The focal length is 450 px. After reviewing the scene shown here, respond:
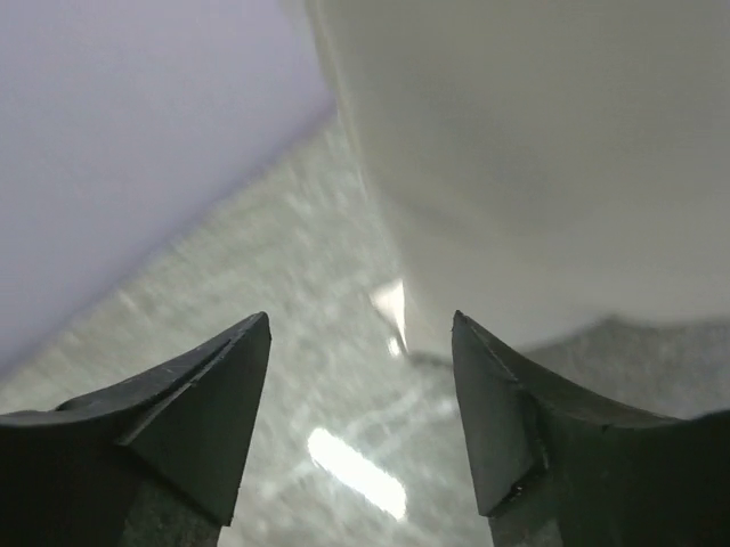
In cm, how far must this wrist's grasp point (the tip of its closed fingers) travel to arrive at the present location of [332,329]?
30.1

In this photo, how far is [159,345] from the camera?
1.499 ft

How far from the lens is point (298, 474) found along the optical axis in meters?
0.358

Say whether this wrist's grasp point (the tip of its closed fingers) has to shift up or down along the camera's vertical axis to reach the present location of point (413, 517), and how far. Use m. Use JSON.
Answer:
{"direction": "down", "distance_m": 0.164}

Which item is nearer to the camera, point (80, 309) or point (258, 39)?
point (80, 309)

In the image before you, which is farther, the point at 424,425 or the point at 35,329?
the point at 35,329

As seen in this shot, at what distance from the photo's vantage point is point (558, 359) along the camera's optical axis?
398 millimetres

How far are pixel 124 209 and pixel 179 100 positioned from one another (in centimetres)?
13.9

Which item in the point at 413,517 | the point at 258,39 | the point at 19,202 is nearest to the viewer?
the point at 413,517

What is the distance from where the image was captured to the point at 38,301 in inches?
18.32

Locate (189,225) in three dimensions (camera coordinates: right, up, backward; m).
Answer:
(-0.238, 0.060, -0.577)

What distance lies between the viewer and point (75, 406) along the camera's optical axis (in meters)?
0.075

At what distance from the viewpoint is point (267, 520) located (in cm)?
33.8

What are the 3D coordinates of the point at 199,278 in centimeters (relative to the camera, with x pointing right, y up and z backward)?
(-20.0, -0.9, -51.2)

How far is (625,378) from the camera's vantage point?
37.9cm

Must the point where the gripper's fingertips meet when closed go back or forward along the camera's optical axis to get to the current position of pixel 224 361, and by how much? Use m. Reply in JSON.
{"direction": "back", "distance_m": 0.042}

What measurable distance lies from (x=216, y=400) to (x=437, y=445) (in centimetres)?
29.4

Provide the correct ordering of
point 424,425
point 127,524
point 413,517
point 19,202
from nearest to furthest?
point 127,524 → point 413,517 → point 424,425 → point 19,202

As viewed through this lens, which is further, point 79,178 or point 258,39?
point 258,39

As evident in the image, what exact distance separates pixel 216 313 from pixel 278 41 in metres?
0.375

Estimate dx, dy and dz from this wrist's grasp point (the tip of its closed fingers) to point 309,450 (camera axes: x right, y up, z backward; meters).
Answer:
(-0.048, -0.130, -0.220)

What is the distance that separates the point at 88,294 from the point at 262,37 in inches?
15.06

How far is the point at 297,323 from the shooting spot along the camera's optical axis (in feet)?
1.494

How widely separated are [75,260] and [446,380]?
1.347 ft

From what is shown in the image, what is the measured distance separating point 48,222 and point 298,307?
0.265 metres

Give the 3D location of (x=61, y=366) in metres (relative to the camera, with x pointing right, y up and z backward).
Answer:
(-0.321, -0.098, -0.455)

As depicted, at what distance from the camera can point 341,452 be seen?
0.365 m
